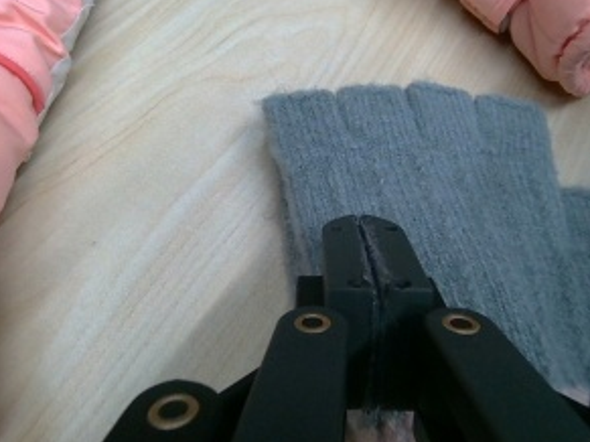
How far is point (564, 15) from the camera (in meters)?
0.14

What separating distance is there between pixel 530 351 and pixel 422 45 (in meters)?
0.12

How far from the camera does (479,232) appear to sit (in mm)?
125

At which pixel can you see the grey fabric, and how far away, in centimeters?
(457, 185), 13.4 centimeters

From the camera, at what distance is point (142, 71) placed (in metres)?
0.16

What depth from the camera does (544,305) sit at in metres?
0.12

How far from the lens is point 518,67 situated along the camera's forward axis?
0.17 m

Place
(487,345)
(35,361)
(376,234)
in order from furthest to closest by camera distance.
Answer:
(35,361) → (376,234) → (487,345)

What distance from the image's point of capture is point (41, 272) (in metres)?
0.13

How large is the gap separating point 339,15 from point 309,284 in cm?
13.1

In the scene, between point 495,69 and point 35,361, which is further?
point 495,69

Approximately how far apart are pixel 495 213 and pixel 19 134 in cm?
13.8

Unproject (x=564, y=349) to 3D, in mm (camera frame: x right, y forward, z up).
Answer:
(70, 110, -34)

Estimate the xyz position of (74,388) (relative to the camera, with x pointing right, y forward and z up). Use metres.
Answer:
(-0.056, 0.115, -0.043)

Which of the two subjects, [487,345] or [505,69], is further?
[505,69]

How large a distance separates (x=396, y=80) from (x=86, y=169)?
11.3 centimetres

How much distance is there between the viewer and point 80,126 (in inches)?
5.76

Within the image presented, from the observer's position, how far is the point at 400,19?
7.10 inches
